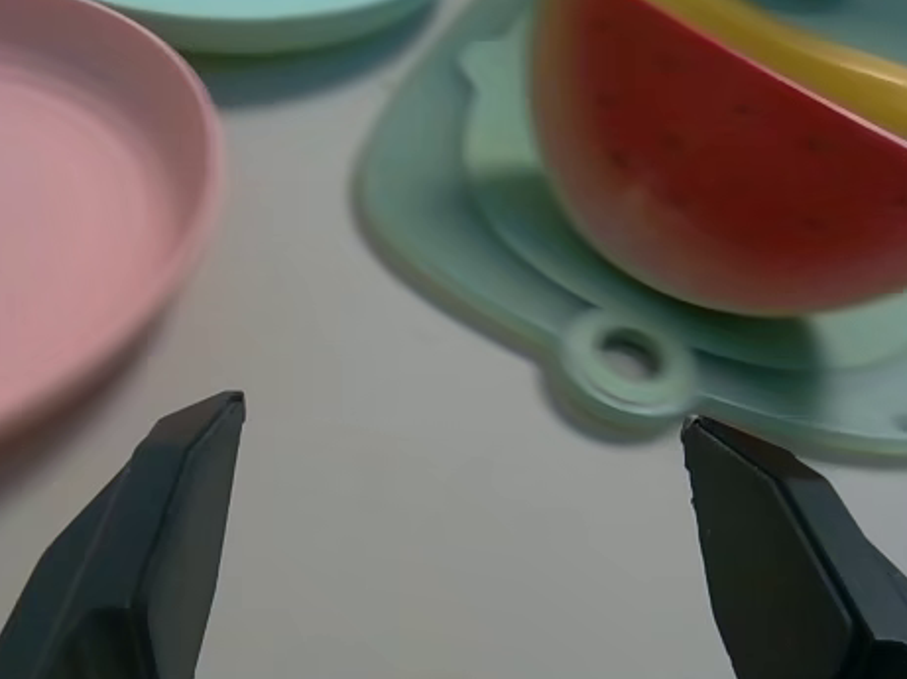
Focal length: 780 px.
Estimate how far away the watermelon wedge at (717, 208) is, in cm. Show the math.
True size ≈ 5.8 cm
Edge pixels: (671, 294), (787, 82)
Size in the image = √((787 − 671)² + (294 − 82)²) = 242 px
Distance = focal length × true size ÷ size in the image = 780 × 5.8 ÷ 242 = 18.7 cm
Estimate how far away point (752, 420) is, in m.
0.20
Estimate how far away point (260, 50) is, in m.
0.27
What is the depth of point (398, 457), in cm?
19.6
